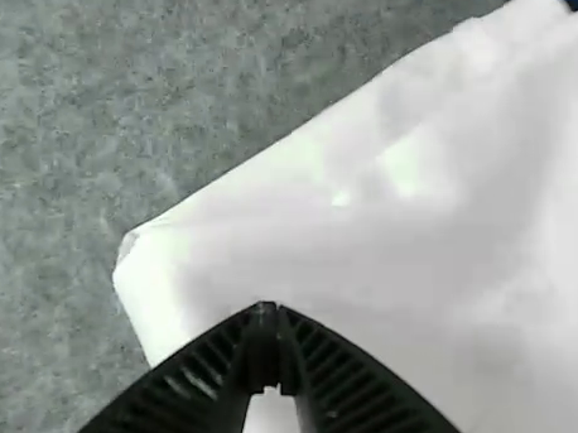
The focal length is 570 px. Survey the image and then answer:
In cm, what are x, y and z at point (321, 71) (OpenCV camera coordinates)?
(1.0, -4.4, 17.2)

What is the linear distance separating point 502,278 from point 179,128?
0.103m

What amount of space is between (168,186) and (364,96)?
0.207 ft

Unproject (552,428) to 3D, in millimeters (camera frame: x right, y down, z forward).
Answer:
(73, 59, 159)

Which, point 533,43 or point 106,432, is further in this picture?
point 533,43

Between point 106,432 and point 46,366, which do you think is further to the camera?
point 46,366

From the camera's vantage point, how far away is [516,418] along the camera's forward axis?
0.159 metres

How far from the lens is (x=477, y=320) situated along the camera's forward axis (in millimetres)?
158

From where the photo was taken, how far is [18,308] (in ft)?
0.560

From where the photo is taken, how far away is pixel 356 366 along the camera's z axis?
10.5cm

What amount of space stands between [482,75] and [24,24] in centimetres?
13.5

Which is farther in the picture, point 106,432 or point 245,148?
point 245,148

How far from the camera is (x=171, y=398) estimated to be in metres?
0.097

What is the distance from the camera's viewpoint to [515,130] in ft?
0.508

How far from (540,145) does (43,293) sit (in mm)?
148

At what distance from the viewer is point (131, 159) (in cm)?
17.2

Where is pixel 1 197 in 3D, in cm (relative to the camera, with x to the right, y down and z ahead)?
(-8.5, -0.6, 17.2)

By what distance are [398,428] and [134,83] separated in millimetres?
128

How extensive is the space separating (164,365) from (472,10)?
13.6 centimetres

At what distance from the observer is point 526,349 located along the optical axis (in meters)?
0.159

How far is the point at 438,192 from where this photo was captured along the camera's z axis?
15.4 cm
